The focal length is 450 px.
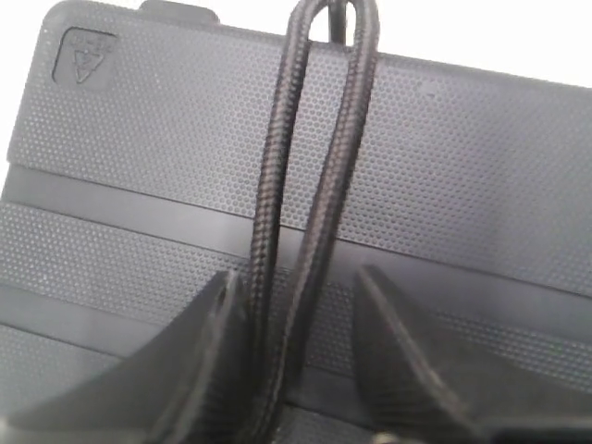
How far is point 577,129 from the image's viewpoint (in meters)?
0.131

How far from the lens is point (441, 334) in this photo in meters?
0.082

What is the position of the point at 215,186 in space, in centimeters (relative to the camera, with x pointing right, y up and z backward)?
(-2.4, 0.5, -14.2)

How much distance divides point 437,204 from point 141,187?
0.300 feet

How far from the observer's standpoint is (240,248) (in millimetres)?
139

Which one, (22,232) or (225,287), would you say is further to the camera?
(22,232)

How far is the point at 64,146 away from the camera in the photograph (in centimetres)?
15.0

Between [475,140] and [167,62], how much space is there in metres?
0.099

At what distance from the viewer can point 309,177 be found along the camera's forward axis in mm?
140

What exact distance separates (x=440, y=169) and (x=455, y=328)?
46 millimetres

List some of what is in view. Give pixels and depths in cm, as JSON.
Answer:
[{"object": "ribbed lid", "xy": [462, 176], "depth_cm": 13.4}]

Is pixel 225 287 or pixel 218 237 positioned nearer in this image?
pixel 225 287

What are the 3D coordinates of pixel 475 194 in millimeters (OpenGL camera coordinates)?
(53, 2, -133)

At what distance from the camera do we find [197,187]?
14.3 cm

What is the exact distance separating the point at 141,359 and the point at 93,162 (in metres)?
0.092

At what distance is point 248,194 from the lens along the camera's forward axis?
140 mm

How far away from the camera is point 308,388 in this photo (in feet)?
0.437

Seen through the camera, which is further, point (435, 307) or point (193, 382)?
point (435, 307)
